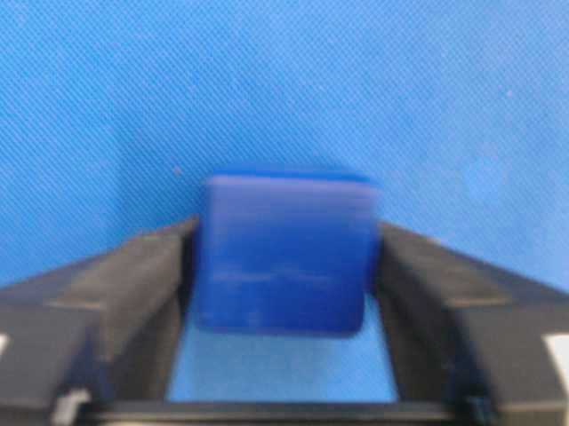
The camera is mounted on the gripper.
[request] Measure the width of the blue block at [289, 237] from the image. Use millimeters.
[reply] 42 mm
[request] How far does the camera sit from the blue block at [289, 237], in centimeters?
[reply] 13.5 cm
